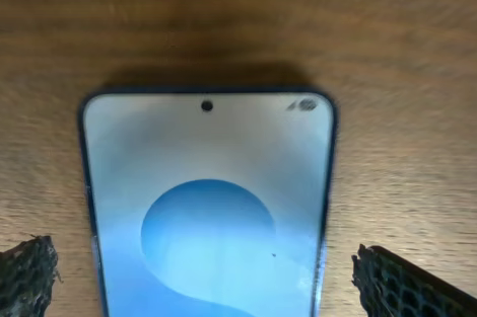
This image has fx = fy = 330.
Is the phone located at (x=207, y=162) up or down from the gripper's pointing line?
Move up.

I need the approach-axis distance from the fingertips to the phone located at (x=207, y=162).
The phone located at (x=207, y=162) is 1.7 centimetres ahead.

